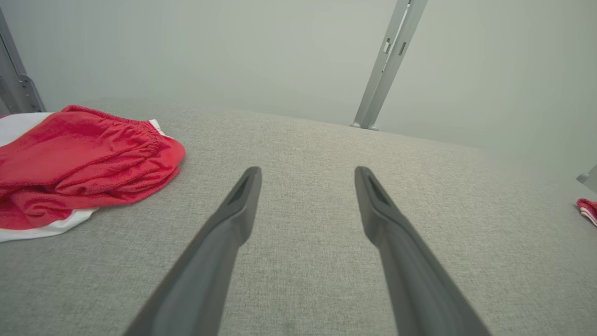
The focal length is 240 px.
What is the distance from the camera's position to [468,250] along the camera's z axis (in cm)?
24.9

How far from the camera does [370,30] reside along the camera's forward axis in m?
0.596

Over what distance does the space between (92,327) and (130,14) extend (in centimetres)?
68.5

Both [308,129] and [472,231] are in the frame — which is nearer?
[472,231]

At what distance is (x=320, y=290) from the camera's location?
0.192m

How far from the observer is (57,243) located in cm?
18.0

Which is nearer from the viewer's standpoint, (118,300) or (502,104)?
(118,300)

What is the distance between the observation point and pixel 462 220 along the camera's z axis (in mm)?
284

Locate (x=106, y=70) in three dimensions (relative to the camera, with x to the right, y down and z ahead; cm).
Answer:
(-53.5, -27.2, 62.2)

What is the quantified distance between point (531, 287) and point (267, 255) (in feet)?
0.905

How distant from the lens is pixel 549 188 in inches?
16.23

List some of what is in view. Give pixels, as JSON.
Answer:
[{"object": "folded jersey", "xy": [595, 214]}]

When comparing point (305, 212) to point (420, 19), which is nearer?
point (305, 212)

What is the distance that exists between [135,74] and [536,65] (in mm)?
1183

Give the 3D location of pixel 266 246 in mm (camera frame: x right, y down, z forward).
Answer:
(-29, 71, 212)

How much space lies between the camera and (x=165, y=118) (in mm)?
348

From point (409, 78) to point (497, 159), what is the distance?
33.8 centimetres

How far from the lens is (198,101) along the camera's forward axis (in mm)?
693
